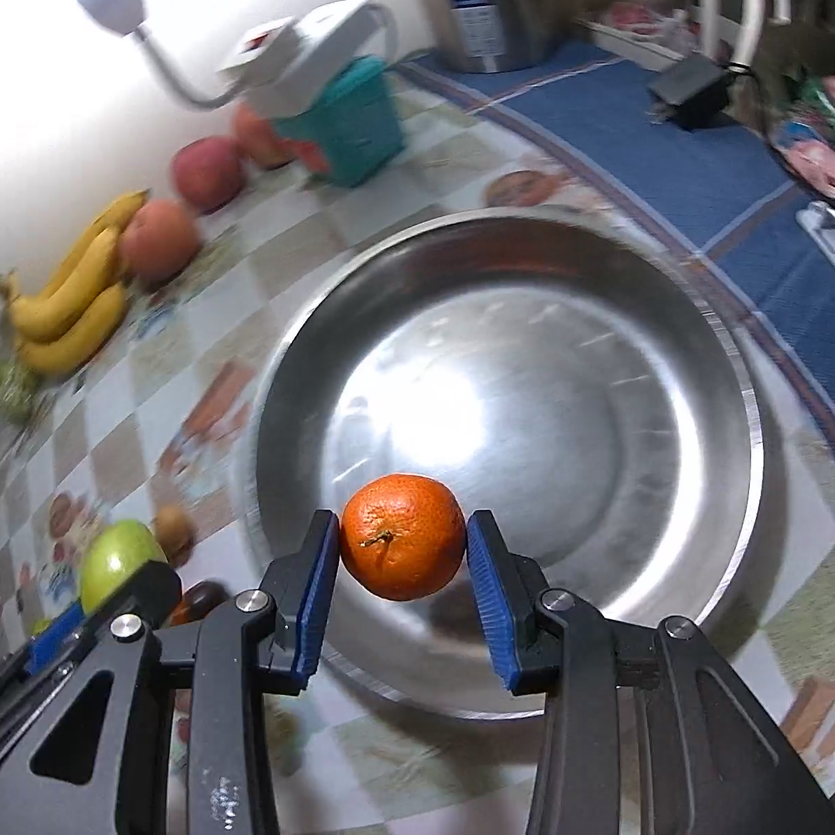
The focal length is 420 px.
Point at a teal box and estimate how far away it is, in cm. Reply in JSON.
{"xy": [349, 132], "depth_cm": 24.3}
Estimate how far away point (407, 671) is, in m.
0.160
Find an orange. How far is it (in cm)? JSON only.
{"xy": [402, 526], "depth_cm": 11.6}
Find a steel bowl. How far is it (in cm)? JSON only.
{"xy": [532, 361], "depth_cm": 20.3}
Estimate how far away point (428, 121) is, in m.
0.299
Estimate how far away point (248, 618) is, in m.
0.071
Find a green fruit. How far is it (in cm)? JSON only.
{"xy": [127, 544], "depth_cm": 13.0}
